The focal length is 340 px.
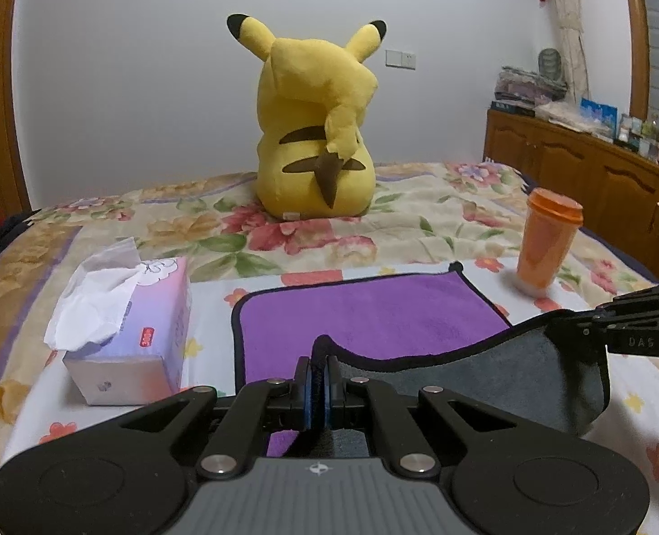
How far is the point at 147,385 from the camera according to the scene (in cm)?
21.9

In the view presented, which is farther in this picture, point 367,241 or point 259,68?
point 259,68

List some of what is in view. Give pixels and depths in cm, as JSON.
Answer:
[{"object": "wooden cabinet", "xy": [589, 173], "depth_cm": 109.5}, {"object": "yellow plush toy", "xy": [317, 123], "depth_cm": 56.6}, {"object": "pink tissue box", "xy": [136, 335], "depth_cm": 22.0}, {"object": "purple towel", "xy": [362, 317], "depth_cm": 34.3}]

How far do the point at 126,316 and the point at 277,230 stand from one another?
0.348 meters

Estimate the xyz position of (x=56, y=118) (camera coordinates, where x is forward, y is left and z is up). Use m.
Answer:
(1.099, 1.303, 0.749)

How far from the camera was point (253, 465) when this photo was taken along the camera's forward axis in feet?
0.186

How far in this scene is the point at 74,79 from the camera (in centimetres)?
104.1

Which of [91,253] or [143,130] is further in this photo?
[143,130]

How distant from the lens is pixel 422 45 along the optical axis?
4.664ft

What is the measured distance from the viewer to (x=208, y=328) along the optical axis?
322mm

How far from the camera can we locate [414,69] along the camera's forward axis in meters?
1.483

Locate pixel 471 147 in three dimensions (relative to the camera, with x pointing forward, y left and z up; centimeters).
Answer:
(177.9, -84.1, 71.7)

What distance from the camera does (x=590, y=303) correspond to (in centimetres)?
41.2

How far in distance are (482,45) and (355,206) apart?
5.415 feet

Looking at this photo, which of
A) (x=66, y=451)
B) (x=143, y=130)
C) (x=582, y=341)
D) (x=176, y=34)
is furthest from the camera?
(x=143, y=130)

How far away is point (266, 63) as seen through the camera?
1.763 feet

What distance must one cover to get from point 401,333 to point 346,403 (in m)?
0.235

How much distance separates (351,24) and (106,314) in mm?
1643
